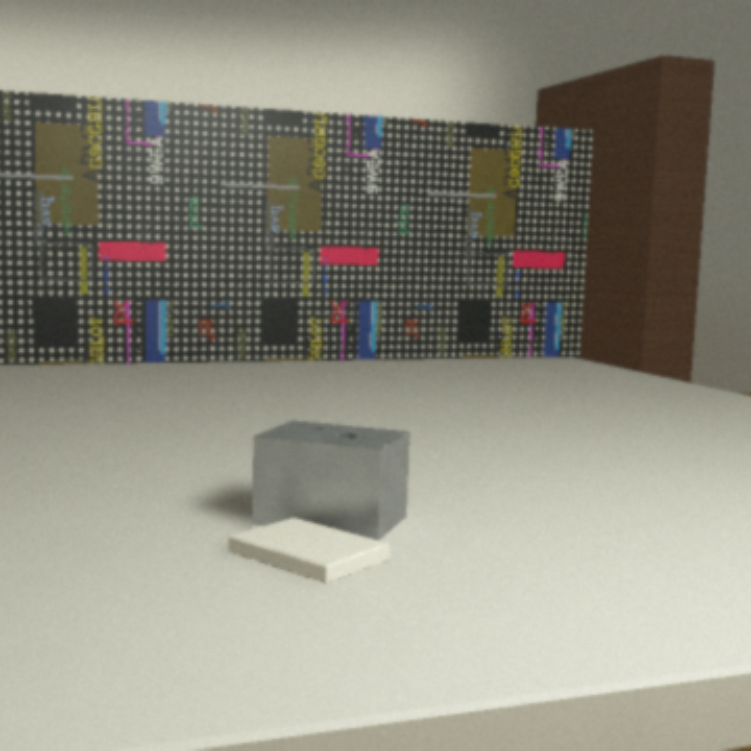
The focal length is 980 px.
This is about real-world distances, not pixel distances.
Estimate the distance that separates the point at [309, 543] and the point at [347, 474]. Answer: 4 centimetres
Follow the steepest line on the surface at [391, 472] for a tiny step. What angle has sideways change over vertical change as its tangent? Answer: 0 deg
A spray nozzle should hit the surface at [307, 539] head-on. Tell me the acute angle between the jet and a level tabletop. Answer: 90 deg
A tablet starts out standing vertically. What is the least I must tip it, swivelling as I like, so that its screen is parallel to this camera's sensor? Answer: 8 deg
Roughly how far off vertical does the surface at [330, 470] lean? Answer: 0 deg
